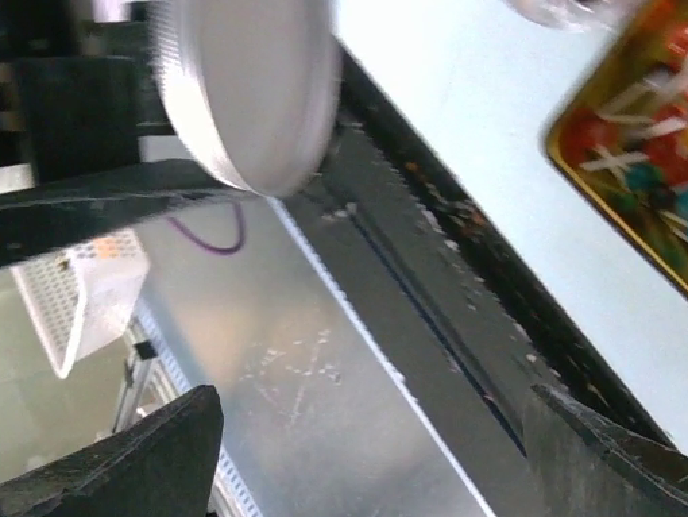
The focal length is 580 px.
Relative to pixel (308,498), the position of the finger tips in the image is higher.
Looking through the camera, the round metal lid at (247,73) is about 15 centimetres away.
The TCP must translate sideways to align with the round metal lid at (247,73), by 3 centimetres left.
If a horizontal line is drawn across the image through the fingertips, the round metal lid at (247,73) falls above it.
